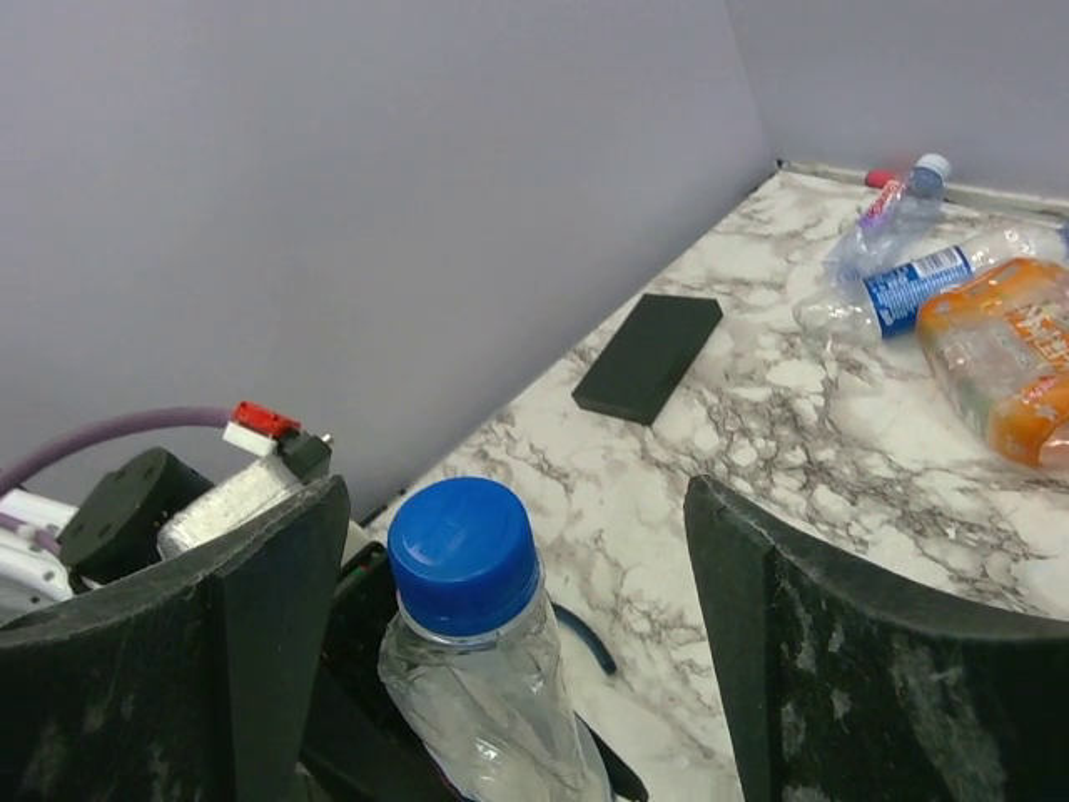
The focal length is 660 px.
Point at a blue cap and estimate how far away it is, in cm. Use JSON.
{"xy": [461, 552], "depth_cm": 13.3}
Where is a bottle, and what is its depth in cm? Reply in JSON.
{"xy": [470, 659], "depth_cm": 15.0}
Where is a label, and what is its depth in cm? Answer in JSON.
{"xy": [904, 288], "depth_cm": 54.5}
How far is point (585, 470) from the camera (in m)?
0.67
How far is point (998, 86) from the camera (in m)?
0.58
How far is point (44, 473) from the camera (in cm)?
65.0
